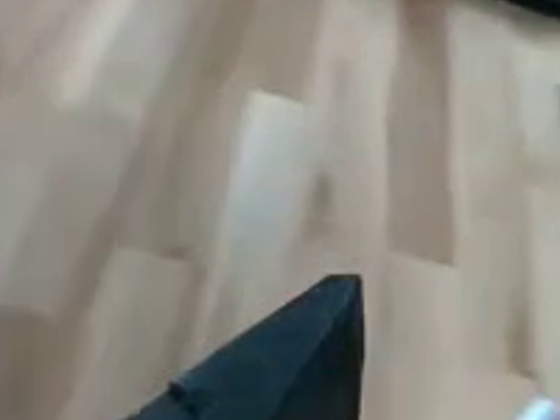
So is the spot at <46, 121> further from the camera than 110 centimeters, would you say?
nope

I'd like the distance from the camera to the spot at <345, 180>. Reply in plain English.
Around 53.3 centimeters.

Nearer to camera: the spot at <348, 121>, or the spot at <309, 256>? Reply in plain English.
The spot at <309, 256> is nearer.

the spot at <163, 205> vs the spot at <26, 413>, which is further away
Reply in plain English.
The spot at <163, 205> sits farther back.

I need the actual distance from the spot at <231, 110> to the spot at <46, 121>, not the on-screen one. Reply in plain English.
That's roughly 10.2 centimeters.

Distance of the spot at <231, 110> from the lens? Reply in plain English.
Around 54.6 centimeters.

